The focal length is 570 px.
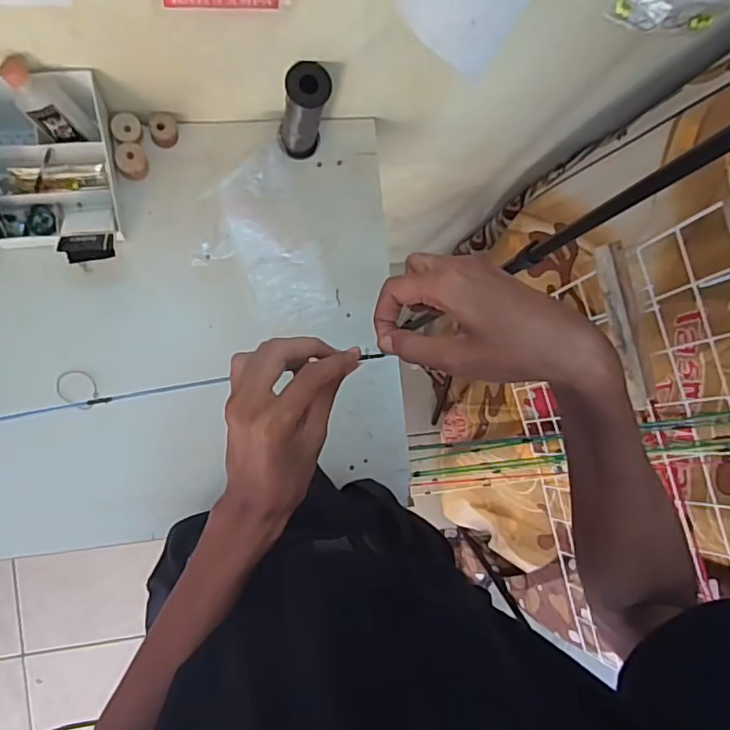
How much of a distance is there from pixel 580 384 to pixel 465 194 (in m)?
0.824

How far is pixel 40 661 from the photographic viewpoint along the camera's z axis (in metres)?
1.183

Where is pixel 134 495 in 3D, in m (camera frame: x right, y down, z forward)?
(-0.273, 0.155, 0.649)

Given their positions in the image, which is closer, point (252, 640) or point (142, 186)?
point (252, 640)

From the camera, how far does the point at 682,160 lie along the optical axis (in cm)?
58.5

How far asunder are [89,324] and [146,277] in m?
0.088

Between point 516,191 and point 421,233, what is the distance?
0.812 ft

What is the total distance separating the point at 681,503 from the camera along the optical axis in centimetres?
68.4

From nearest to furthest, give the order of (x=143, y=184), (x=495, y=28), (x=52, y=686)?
1. (x=495, y=28)
2. (x=143, y=184)
3. (x=52, y=686)

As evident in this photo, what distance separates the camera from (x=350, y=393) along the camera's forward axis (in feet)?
2.344

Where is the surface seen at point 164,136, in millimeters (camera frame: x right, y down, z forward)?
(-238, -265, 691)

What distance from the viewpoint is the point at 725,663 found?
32.9 centimetres

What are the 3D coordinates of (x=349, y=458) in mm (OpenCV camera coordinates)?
(-20, 120, 712)

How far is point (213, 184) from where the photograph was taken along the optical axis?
0.707 m

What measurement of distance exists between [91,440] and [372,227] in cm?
42.3

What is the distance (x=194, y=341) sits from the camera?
2.269ft

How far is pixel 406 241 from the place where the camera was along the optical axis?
4.207 ft

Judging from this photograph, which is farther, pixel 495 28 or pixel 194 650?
pixel 495 28

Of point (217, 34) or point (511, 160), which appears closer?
point (217, 34)

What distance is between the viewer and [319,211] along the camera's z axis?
0.725 meters

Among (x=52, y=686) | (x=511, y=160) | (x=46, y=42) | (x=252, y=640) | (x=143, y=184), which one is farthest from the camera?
(x=52, y=686)

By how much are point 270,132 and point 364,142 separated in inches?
4.68

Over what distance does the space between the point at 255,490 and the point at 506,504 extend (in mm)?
909
